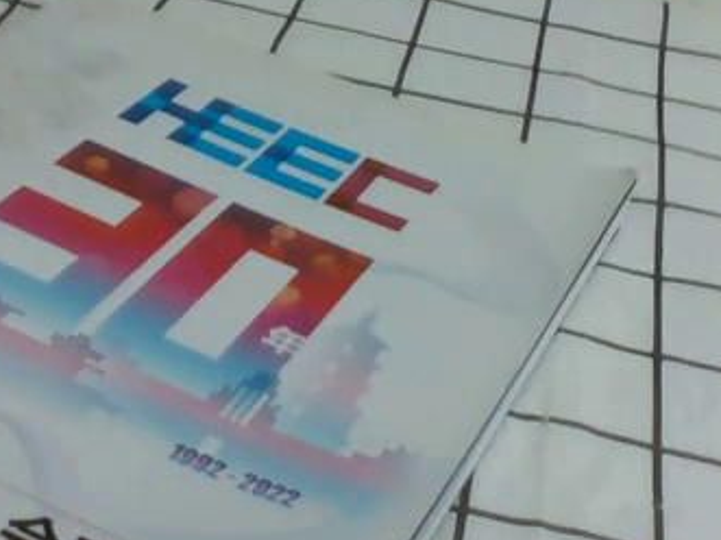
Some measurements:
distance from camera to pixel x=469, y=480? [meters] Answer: 0.318 m
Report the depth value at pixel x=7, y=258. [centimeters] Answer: 34.6 cm
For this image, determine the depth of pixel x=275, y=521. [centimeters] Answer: 29.0 cm
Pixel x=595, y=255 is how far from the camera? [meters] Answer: 0.401 m
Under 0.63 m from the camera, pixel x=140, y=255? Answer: yes
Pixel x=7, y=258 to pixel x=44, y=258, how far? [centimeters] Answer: 0.9 cm
